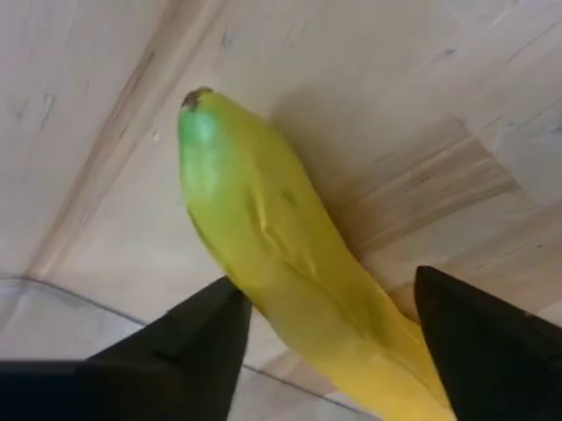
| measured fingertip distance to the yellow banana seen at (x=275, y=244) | 1.2 inches |
